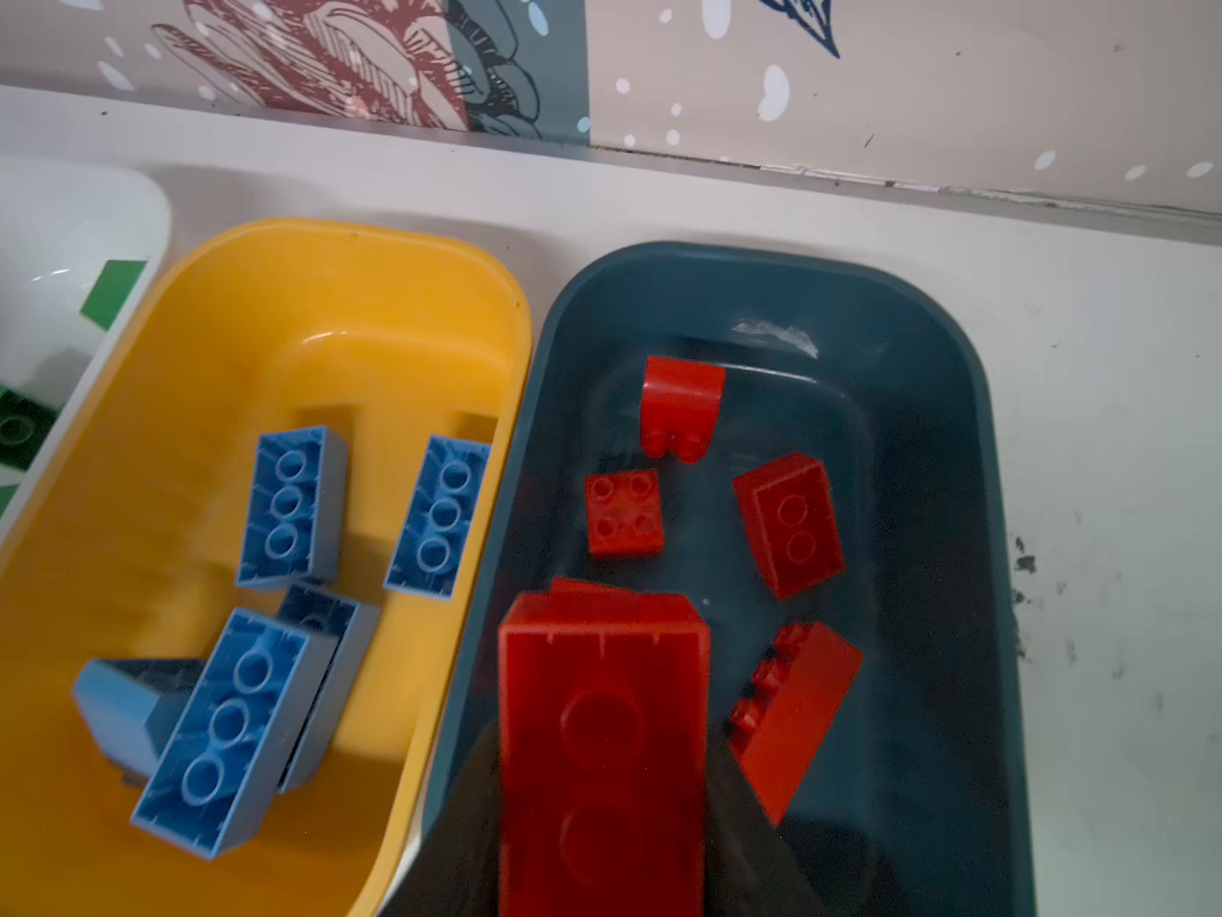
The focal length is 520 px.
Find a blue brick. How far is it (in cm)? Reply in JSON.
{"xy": [448, 482], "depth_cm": 22.6}
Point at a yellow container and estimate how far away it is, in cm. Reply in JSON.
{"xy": [362, 329], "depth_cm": 26.7}
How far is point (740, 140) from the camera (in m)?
0.329
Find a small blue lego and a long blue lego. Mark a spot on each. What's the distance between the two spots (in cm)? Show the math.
Small blue lego: at (133, 695), depth ≈ 17.3 cm
Long blue lego: at (204, 800), depth ≈ 16.6 cm
Gap in the image plane ≈ 4.1 cm
Depth gap = 17.3 - 16.6 = 0.7 cm
Straight-line distance = √(gap in the image plane² + depth gap²) = √(4.1² + 0.7²) = 4.2 cm
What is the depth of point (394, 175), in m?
0.321
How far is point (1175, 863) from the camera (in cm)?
18.7
